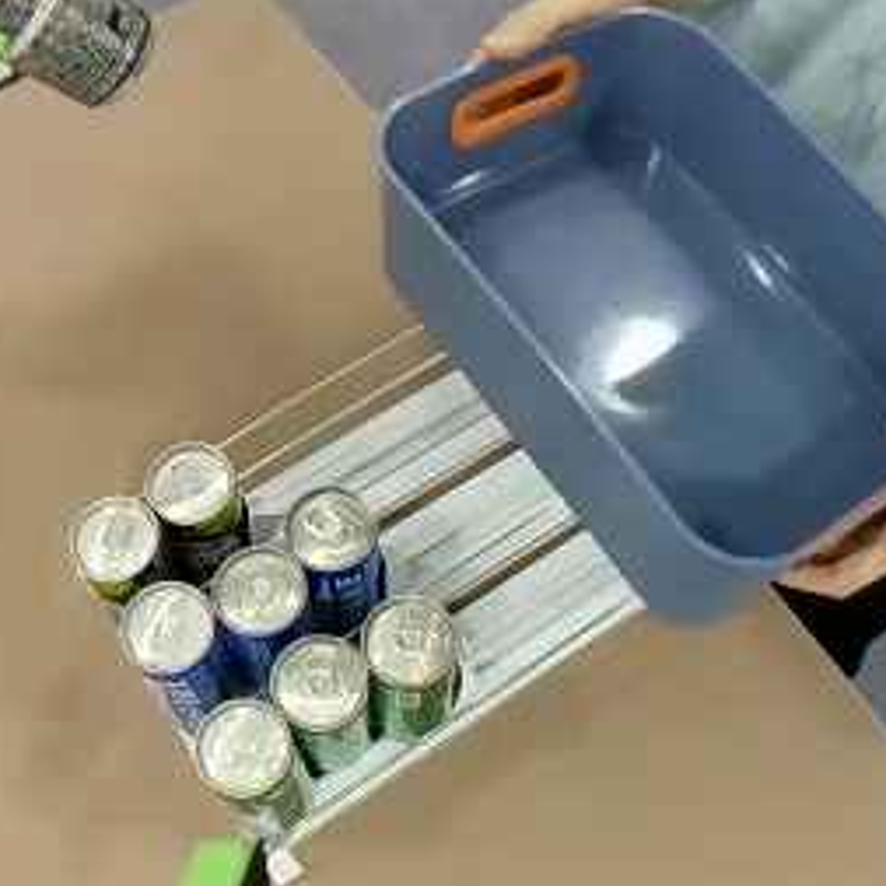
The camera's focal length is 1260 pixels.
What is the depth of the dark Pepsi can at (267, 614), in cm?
67.1
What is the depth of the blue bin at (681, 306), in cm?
63.4
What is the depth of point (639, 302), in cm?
66.7
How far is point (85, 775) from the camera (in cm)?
74.6
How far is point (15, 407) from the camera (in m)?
0.84
